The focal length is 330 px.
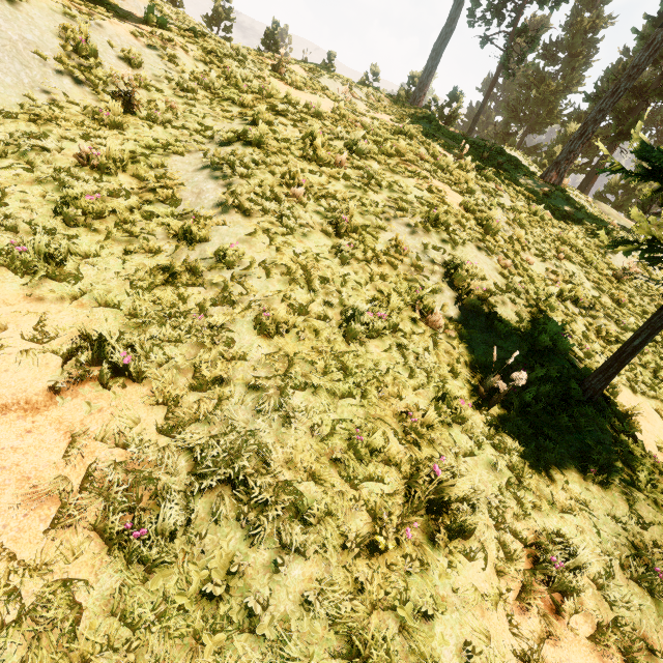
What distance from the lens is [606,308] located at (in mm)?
9570

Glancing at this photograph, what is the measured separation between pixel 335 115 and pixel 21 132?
744 cm

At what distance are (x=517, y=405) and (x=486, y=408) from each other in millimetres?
500

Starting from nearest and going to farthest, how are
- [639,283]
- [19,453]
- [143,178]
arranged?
[19,453] → [143,178] → [639,283]

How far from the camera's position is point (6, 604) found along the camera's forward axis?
6.34 ft

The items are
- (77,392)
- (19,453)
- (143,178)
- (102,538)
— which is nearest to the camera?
(102,538)

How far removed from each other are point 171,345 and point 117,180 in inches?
136

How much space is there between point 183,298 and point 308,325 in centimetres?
152

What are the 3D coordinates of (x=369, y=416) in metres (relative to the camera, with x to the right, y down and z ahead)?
(0.40, 0.90, 3.50)

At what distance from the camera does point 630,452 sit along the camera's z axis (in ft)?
14.4

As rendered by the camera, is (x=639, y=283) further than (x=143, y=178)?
Yes

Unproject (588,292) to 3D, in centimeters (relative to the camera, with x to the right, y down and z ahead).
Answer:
(752, -114, 969)

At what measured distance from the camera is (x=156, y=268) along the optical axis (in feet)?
14.0

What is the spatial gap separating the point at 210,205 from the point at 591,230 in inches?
580

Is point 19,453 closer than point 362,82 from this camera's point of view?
Yes

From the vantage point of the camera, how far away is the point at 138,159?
18.9ft

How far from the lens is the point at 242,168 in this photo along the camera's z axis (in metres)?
5.76

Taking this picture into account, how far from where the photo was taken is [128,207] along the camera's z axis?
4.96 m

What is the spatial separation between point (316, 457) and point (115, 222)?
4282mm

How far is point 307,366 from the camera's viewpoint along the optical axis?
3.64 metres

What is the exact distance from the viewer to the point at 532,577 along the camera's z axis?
114 inches

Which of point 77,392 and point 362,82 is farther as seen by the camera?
point 362,82

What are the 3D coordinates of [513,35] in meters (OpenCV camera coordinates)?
(16.26, -26.46, 29.66)
